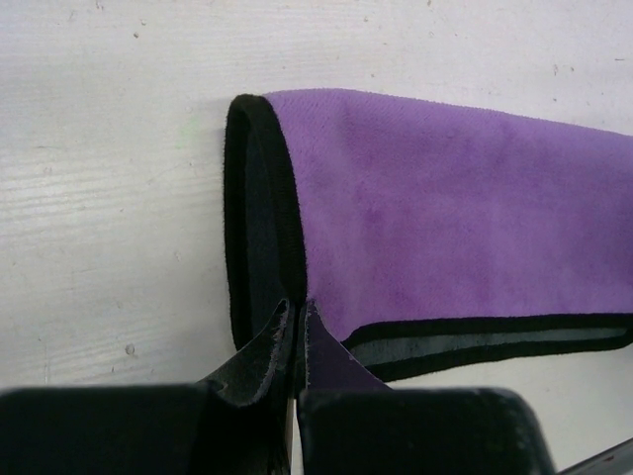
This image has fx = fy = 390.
**Let me know the depth of the spot at pixel 221,98. Use cm. Tell me briefly.**
It's about 18.6 cm away.

**The spot at pixel 523,126 or the spot at pixel 75,365, farther from camera? Tell me briefly.**
I'd go with the spot at pixel 523,126.

**How far away does the spot at pixel 316,285 sit from the point where this was shot (cm)? Tell me briefly.**
Close to 16.5 cm.

**How far away does the spot at pixel 585,297 sit from the point where this was shot (cm)? Tell me briefly.**
I'd estimate 25.2 cm.

**Let me know the depth of the spot at pixel 219,304. Use cm. Tell me briefly.**
Roughly 18.6 cm.

